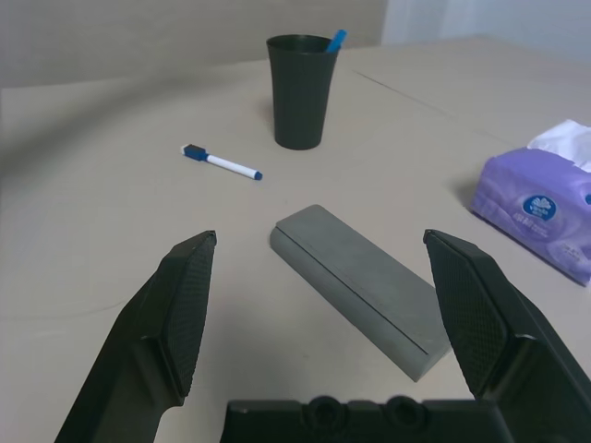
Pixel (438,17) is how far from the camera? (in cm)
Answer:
118.4
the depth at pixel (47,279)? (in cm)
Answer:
29.1
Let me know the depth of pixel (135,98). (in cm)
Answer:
59.3
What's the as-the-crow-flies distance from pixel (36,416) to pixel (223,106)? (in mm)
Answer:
476
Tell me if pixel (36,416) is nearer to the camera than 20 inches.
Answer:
Yes
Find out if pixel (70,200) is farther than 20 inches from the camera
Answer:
No
